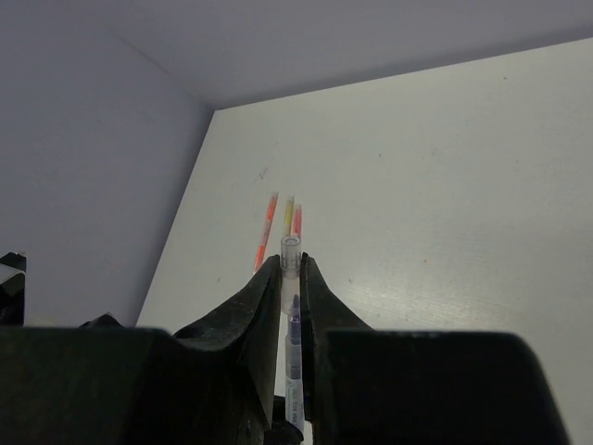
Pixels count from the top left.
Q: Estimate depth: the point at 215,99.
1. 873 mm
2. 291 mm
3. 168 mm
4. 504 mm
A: 1. 873 mm
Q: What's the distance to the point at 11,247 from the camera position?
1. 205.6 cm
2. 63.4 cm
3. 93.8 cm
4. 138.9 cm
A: 2. 63.4 cm
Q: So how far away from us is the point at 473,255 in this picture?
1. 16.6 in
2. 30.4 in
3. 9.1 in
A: 1. 16.6 in
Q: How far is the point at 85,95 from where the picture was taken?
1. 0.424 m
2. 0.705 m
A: 2. 0.705 m
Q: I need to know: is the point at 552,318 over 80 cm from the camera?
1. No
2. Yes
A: 1. No
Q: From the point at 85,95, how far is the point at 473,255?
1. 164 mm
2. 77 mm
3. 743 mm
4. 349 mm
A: 3. 743 mm
